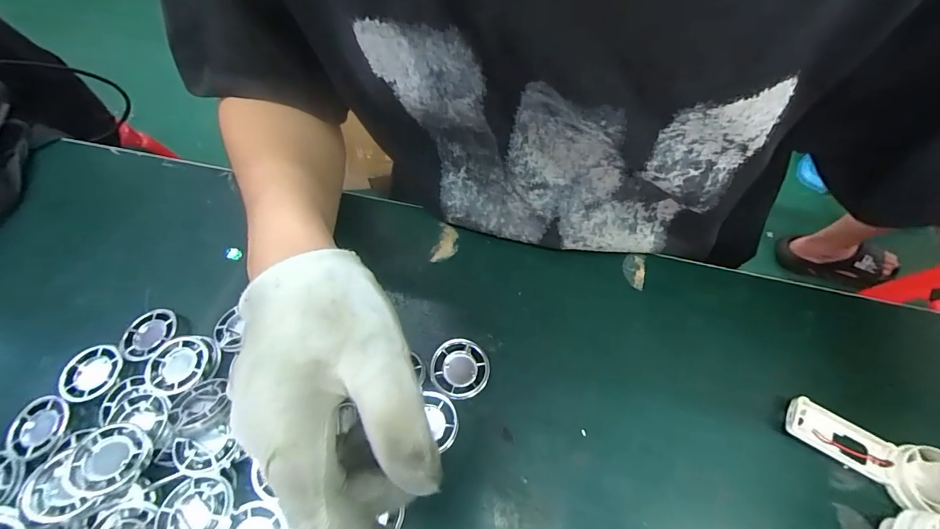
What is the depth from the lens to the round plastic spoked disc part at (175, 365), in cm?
28.2
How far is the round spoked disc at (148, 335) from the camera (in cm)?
30.0
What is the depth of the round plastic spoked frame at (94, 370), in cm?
28.7
